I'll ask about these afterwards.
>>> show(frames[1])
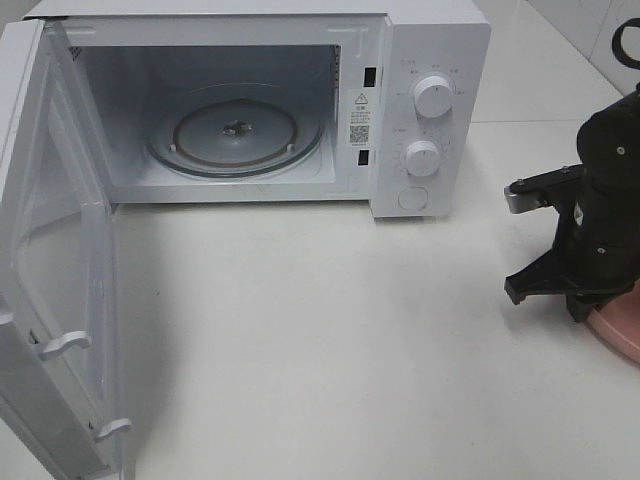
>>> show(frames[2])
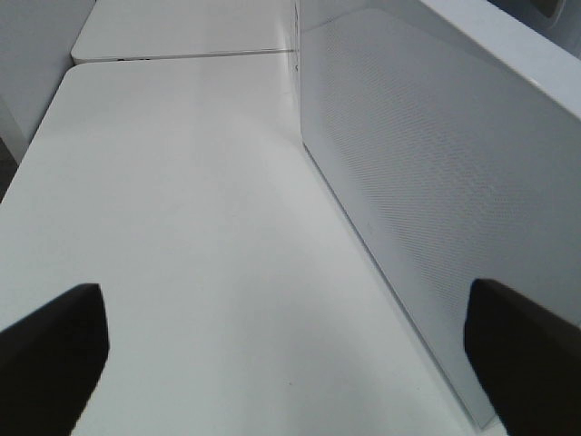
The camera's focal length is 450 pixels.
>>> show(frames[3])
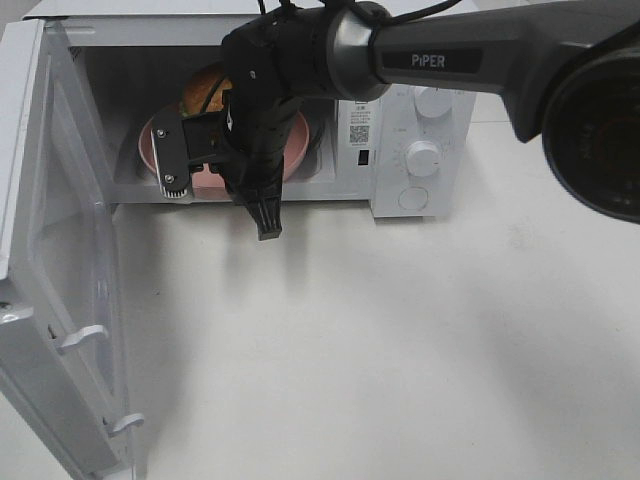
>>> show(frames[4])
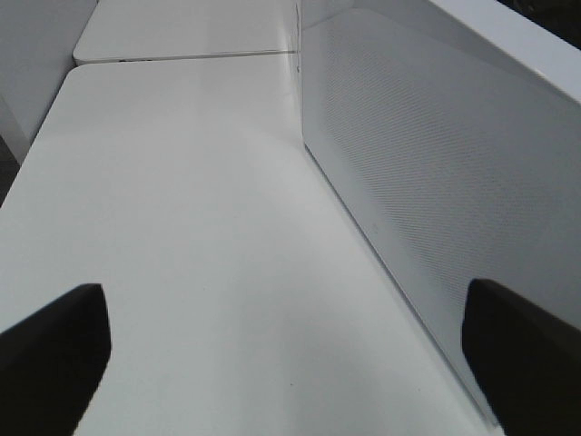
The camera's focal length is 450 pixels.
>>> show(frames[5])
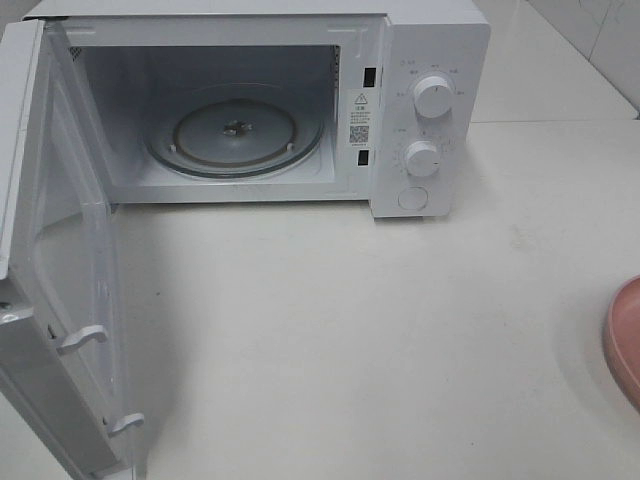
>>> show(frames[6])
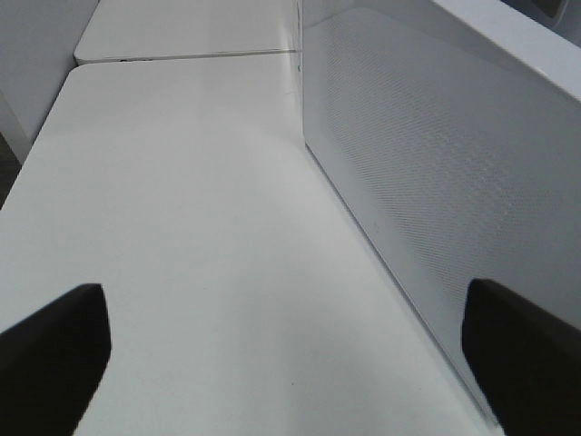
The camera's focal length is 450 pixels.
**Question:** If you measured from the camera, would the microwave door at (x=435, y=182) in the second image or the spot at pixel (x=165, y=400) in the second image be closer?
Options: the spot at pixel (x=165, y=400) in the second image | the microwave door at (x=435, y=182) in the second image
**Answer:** the microwave door at (x=435, y=182) in the second image

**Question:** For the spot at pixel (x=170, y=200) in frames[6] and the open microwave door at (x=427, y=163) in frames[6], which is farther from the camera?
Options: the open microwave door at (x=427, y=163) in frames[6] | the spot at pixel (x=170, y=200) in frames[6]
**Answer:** the spot at pixel (x=170, y=200) in frames[6]

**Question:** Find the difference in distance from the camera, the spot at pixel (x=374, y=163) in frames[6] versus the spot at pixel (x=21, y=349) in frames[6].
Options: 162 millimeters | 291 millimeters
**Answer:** 291 millimeters

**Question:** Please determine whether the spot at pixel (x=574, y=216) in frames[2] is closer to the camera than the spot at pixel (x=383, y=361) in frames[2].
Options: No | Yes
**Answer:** Yes

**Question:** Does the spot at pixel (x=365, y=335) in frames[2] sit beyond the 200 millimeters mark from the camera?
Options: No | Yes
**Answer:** Yes

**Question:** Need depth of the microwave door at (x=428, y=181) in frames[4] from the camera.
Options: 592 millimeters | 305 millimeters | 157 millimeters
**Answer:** 305 millimeters

